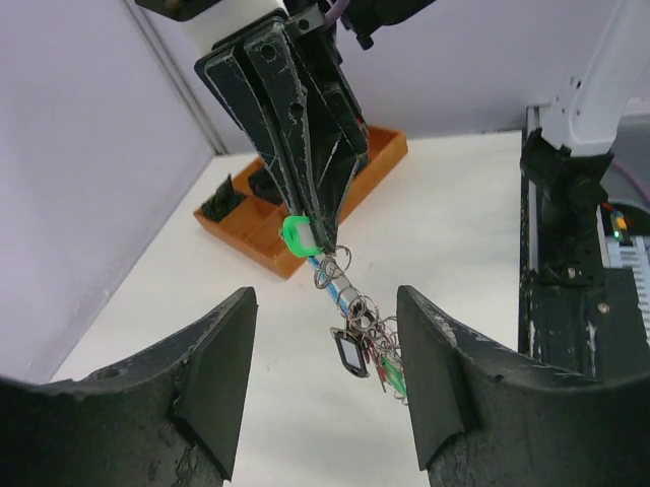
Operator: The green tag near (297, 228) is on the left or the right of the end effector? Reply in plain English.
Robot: Going by the photo, left.
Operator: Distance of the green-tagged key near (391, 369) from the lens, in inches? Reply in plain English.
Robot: The camera is 11.0 inches from the green-tagged key near (391, 369).
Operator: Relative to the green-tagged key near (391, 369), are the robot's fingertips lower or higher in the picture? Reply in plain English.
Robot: In the picture, the robot's fingertips appear higher than the green-tagged key near (391, 369).
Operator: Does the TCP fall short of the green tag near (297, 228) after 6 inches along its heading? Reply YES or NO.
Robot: NO
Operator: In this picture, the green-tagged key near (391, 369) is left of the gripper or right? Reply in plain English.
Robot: My answer: right.
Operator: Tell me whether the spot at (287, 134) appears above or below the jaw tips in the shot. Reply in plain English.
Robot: In the shot, the spot at (287, 134) is above the jaw tips.
